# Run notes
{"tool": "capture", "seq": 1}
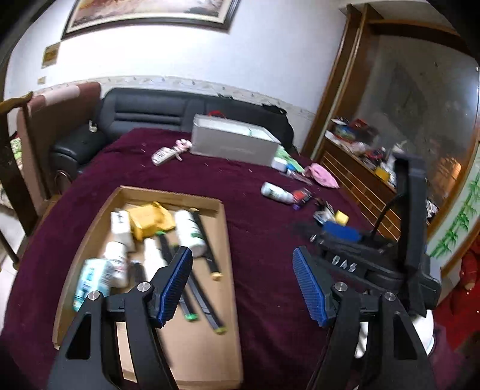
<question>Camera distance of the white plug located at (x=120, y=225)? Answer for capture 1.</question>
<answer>Looks like 20.7cm.</answer>
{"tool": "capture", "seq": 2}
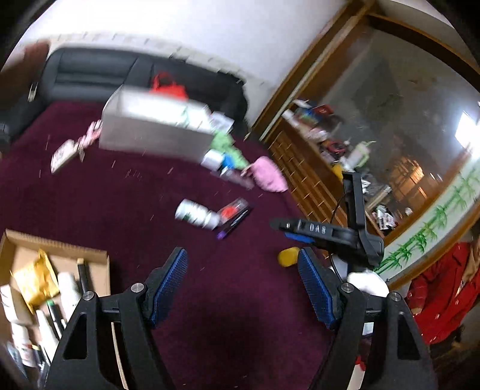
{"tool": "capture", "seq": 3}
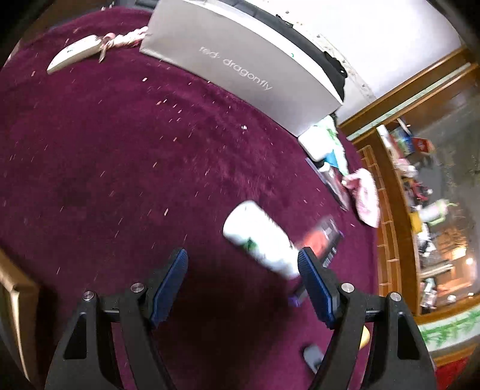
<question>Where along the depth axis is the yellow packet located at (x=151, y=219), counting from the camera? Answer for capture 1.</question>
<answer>Close to 26.8cm.</answer>
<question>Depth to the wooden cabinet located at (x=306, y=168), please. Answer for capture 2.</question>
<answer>I'd estimate 111.6cm.</answer>
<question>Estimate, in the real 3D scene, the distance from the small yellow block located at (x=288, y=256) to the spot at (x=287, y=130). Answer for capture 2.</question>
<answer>Best guess: 114.4cm.</answer>
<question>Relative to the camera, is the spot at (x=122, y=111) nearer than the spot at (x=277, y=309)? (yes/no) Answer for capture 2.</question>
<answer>No.</answer>
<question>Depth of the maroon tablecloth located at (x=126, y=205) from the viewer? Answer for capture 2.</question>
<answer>Its depth is about 29.3cm.</answer>
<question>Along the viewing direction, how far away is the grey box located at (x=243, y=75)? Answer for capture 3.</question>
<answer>It's 19.3cm away.</answer>
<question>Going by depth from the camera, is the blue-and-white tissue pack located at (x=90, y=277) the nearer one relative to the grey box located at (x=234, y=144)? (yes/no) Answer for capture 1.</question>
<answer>Yes.</answer>
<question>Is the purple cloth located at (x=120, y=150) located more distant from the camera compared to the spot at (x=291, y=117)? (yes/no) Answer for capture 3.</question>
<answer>No.</answer>
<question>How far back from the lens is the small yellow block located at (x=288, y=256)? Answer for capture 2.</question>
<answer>Depth: 38.9cm.</answer>
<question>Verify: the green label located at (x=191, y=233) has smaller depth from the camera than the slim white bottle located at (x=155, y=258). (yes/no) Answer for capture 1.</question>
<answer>No.</answer>
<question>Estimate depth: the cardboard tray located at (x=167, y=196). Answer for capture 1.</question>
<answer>About 31.6cm from the camera.</answer>
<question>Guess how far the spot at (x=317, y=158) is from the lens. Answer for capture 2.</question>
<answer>That's 104.4cm.</answer>
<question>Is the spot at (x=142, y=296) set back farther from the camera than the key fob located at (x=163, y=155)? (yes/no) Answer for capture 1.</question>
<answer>No.</answer>
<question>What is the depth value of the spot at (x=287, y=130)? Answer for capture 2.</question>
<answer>I'd estimate 128.3cm.</answer>
